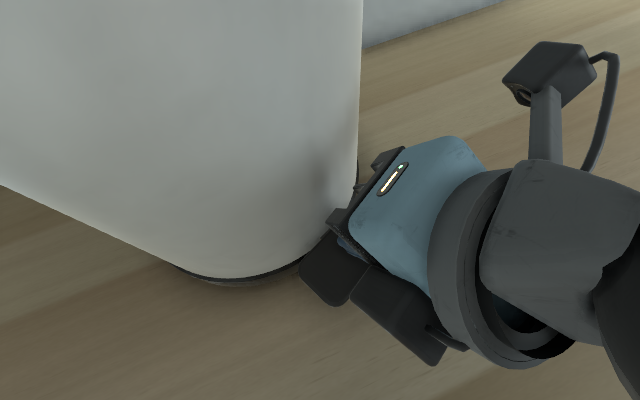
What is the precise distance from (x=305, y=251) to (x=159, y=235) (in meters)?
0.121

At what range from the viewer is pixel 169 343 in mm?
232

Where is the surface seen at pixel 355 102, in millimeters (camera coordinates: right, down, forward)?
(23, -64, 165)

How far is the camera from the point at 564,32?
0.400 m

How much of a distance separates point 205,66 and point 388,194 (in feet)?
0.244

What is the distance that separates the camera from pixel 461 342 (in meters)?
0.086

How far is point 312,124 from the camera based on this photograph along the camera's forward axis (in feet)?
0.407

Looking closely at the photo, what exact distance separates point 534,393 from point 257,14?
293 mm

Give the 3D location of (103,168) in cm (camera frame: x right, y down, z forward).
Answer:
(-7.7, -1.1, 8.9)

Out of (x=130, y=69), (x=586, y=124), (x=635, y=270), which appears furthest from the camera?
(x=586, y=124)

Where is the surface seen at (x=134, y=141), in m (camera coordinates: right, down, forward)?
(-0.061, -0.019, 0.083)

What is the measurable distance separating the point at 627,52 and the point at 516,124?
0.762ft

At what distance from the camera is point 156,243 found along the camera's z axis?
0.151 metres

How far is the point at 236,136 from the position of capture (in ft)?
0.324

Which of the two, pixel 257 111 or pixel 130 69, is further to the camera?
pixel 257 111

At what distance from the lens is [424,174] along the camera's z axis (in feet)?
0.296

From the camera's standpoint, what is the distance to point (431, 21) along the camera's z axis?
444 millimetres

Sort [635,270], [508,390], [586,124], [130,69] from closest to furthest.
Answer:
1. [635,270]
2. [130,69]
3. [508,390]
4. [586,124]

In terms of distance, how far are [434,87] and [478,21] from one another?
19.8cm

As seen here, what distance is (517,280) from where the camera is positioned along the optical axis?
0.063 m

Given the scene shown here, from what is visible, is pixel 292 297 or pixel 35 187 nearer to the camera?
pixel 35 187

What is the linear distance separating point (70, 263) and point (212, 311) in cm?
18.6

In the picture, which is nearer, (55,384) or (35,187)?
(35,187)
